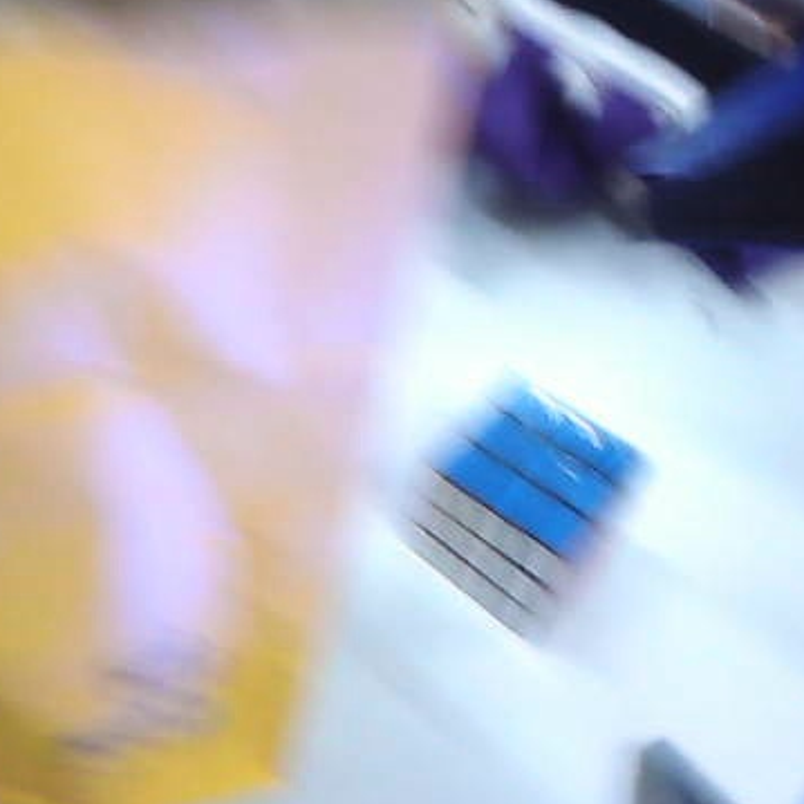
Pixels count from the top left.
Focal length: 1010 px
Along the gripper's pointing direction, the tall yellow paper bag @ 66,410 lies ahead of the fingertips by 7.7 centimeters.
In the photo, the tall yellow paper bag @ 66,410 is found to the left of the gripper.
